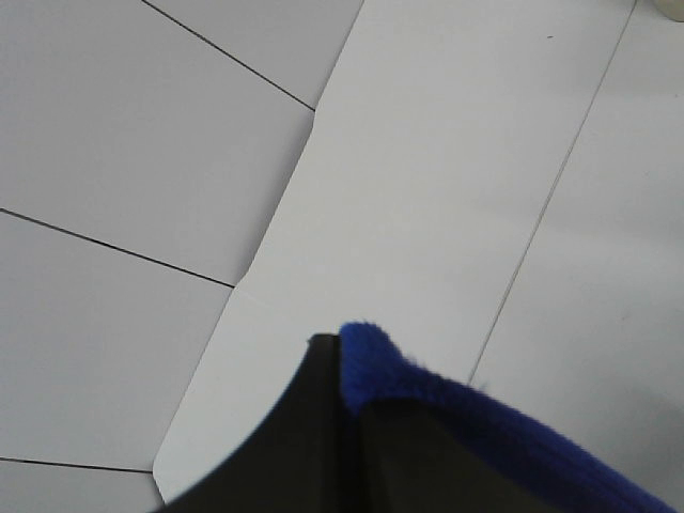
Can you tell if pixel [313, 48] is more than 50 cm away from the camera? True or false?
True
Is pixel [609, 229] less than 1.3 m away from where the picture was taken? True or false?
True
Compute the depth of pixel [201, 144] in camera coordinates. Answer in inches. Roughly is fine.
40 in
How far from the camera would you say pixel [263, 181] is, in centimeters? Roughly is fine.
110 cm
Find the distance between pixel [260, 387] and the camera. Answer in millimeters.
898 mm
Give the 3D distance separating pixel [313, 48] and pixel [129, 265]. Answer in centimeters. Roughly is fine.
56 cm
